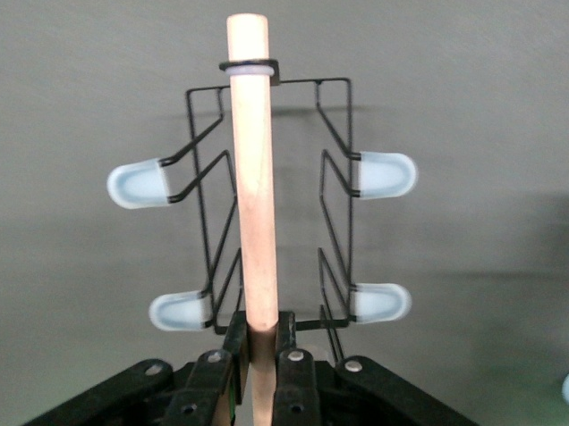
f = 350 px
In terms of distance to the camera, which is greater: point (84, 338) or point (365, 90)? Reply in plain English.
Between point (84, 338) and point (365, 90), the object deeper in the scene is point (84, 338).
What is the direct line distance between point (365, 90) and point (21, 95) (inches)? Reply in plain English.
Measured point to point, point (365, 90) and point (21, 95) are 13.8 in apart.
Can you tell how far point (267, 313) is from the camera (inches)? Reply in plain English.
The camera sees point (267, 313) at a depth of 5.6 in.
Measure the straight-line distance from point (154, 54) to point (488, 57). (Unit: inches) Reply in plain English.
The distance of point (154, 54) from point (488, 57) is about 13.0 in.
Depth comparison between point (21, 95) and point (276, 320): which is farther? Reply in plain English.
Of point (21, 95) and point (276, 320), the one farther from the camera is point (21, 95).
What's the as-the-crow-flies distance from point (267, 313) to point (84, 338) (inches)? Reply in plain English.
In the real scene, point (267, 313) and point (84, 338) are separated by 15.0 in, point to point.
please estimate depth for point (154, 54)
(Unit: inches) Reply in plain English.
Point (154, 54) appears at a camera distance of 13.4 in.
